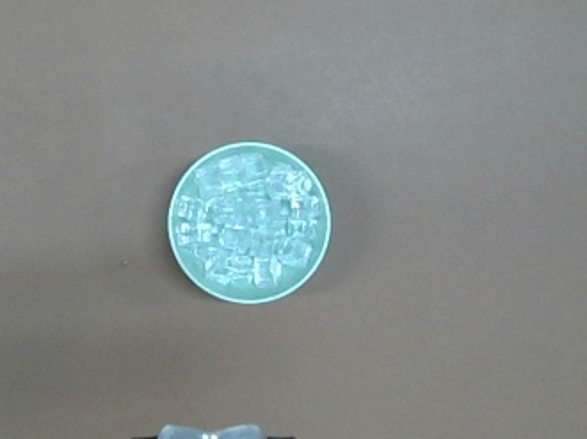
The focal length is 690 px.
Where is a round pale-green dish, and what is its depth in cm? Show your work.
Pixel: (249, 223)
Opposite edges: (168, 223), (331, 223)
Size in the image = 331 - 168 = 163 px
Physical size ≈ 13.5 cm
Distance from the camera = focal length * physical size / size in the image = 690 * 13.5 / 163 = 57.1 cm
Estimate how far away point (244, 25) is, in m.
0.601
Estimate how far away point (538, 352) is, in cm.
63.5
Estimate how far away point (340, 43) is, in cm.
60.4
